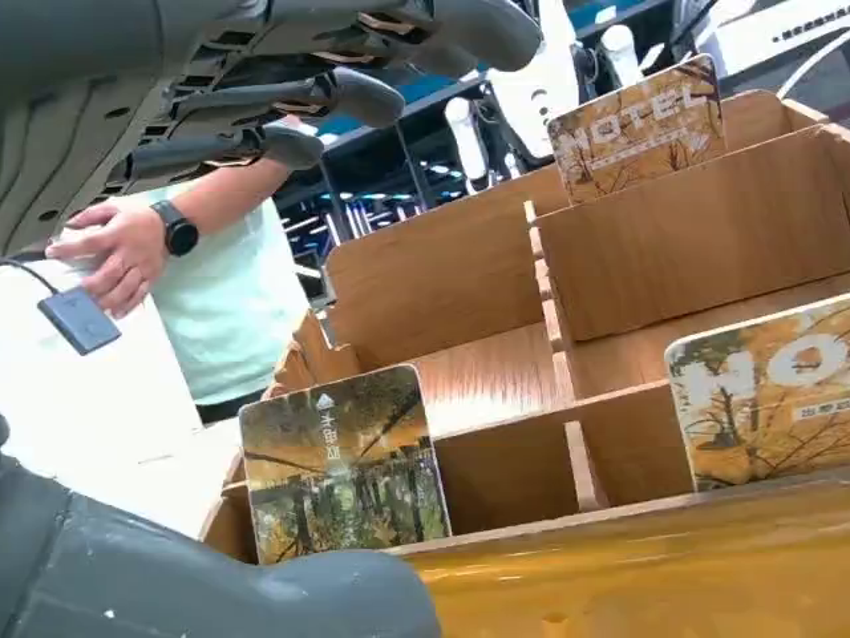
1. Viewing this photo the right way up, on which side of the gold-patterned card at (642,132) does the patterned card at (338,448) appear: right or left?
Left.
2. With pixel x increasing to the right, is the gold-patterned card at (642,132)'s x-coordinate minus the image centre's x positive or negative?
Positive.
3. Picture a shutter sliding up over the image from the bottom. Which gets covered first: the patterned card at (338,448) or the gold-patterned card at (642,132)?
The patterned card.
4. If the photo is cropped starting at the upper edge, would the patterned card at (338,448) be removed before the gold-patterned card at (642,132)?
No.
